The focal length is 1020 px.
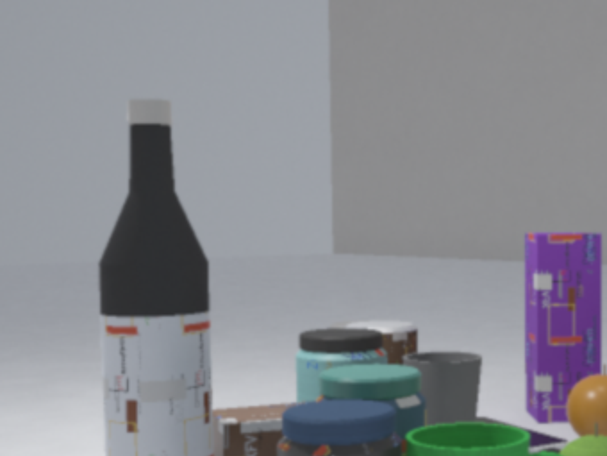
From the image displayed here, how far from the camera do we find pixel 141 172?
744 millimetres

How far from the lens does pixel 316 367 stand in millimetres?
900

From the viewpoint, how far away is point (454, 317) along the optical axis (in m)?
2.16

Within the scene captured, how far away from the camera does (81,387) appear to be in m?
1.37

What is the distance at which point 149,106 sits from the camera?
743mm
